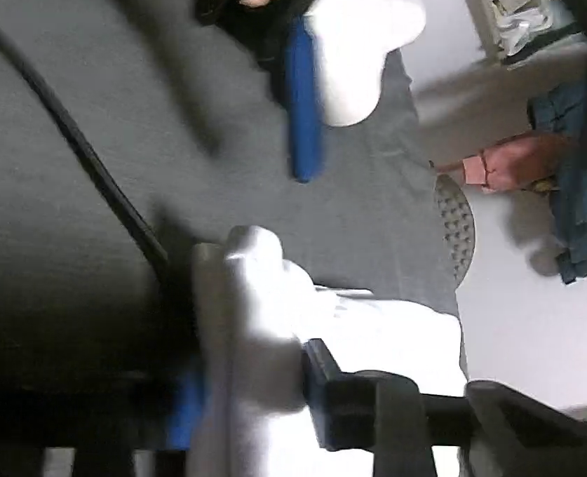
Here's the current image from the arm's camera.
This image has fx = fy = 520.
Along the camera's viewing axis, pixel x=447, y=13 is 1009 mm out.
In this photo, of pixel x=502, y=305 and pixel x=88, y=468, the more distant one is pixel x=502, y=305.
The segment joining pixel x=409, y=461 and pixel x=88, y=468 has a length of 45 mm.
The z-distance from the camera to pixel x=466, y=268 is 1597 mm.
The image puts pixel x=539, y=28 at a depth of 1081 mm.
